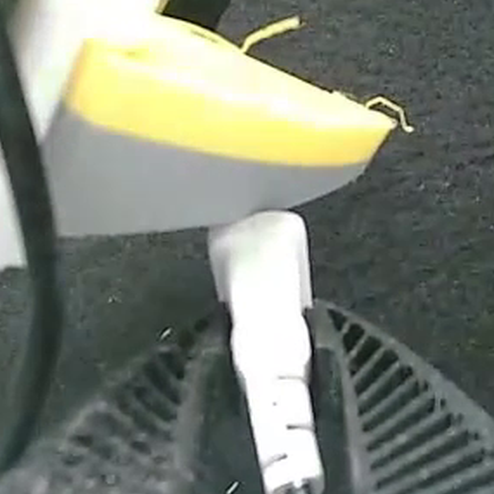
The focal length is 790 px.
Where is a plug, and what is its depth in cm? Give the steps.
Location: (260, 271)
Endpoints: (253, 215), (298, 485)
Apparent size = sqrt((298 - 253)**2 + (485 - 215)**2) = 274 px
Actual size ~ 4.0 cm
Distance from the camera = focal length * actual size / apparent size = 790 * 4.0 / 274 = 11.5 cm
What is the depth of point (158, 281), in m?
0.196
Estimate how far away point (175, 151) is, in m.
0.100
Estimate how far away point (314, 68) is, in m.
0.228
